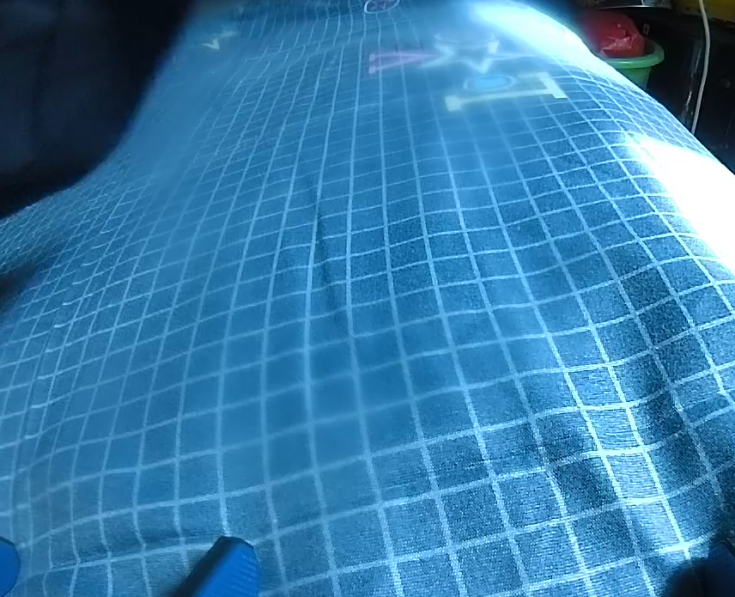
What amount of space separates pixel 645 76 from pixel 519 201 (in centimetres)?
97.2

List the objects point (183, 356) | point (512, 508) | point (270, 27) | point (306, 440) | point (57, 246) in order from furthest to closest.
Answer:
point (270, 27) → point (57, 246) → point (183, 356) → point (306, 440) → point (512, 508)

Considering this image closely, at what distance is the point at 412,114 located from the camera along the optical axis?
17.48 inches

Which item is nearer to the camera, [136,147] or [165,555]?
[165,555]

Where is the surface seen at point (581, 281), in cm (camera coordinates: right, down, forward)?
(10.9, -1.1, 25.7)

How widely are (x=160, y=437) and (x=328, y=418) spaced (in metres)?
0.103

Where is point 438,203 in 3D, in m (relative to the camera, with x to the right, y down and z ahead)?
(0.044, -0.062, 0.340)

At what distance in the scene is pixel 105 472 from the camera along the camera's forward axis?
266 millimetres

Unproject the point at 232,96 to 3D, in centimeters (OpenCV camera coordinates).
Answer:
(-18.1, -26.0, 63.2)

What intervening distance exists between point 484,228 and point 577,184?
0.068 metres

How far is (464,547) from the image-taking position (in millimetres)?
184

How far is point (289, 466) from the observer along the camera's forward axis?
236 millimetres

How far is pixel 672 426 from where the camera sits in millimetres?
187

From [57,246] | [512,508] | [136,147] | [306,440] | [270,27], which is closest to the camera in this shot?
[512,508]

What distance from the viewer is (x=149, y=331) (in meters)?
0.342

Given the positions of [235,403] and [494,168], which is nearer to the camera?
[235,403]

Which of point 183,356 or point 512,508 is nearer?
point 512,508

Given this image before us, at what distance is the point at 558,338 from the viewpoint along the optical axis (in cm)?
23.9

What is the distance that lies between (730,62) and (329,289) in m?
1.321

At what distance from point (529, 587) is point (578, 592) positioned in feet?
0.060

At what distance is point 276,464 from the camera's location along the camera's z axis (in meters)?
0.239

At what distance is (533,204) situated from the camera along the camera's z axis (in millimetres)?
313

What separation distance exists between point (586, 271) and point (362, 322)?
0.399 ft
